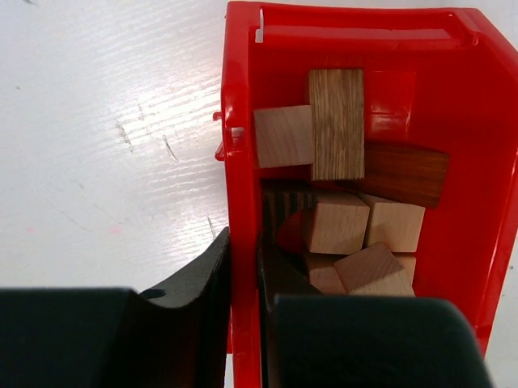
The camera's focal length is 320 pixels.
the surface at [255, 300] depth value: 12.8 centimetres
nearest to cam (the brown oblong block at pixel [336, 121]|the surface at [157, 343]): the surface at [157, 343]
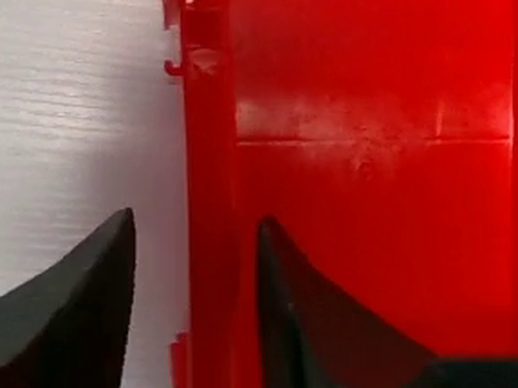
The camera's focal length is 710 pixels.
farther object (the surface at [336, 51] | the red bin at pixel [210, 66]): the surface at [336, 51]
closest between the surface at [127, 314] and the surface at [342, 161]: the surface at [127, 314]
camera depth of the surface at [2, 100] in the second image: 21.1 centimetres
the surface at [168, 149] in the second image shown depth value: 21.8 centimetres
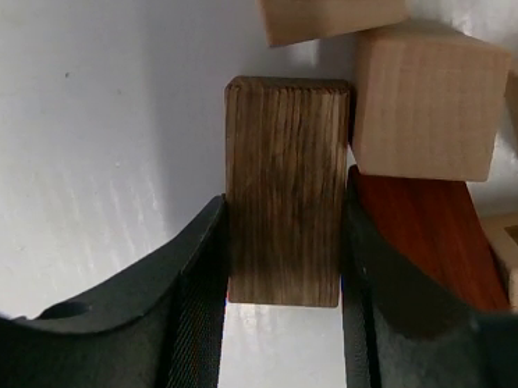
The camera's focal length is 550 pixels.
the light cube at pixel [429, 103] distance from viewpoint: 11.2 centimetres
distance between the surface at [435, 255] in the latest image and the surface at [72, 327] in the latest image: 9.5 centimetres
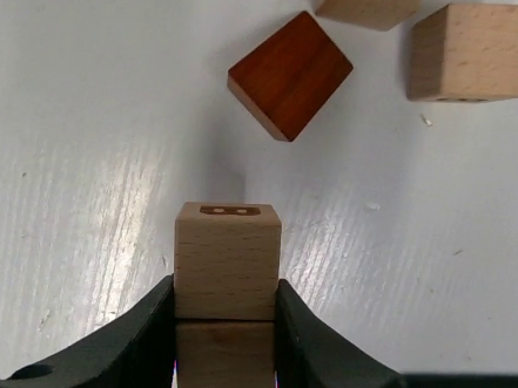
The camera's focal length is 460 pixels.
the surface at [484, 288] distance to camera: 20.0 centimetres
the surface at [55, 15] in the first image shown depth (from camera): 17.6 centimetres
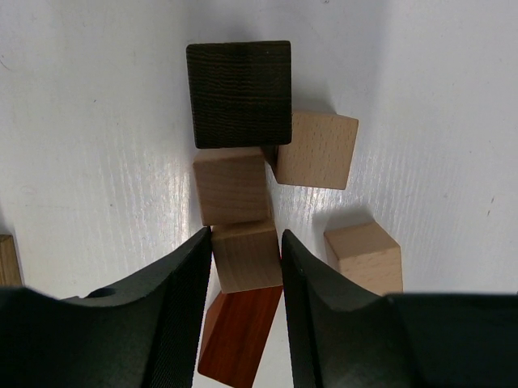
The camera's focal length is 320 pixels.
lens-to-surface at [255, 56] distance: 8.9 centimetres
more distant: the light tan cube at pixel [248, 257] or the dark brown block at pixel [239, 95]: the light tan cube
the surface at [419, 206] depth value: 16.9 centimetres
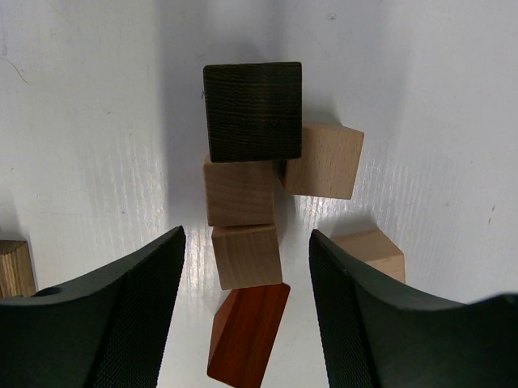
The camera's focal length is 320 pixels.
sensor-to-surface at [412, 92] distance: 15.4 centimetres
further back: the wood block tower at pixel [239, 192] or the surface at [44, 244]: the surface at [44, 244]
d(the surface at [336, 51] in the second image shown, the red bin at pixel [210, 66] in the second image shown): 8.3 centimetres
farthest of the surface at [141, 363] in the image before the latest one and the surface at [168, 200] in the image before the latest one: the surface at [168, 200] in the image before the latest one
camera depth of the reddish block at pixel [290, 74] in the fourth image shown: 16.1 centimetres
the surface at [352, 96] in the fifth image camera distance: 14.9 centimetres
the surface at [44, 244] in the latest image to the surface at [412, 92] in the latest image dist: 20.8 centimetres
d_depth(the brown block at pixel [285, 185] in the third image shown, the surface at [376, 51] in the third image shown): 2.5 centimetres
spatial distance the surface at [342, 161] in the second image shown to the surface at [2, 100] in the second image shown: 10.5 centimetres
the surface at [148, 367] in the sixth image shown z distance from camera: 10.4 centimetres
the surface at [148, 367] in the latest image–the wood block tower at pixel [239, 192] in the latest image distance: 7.1 centimetres
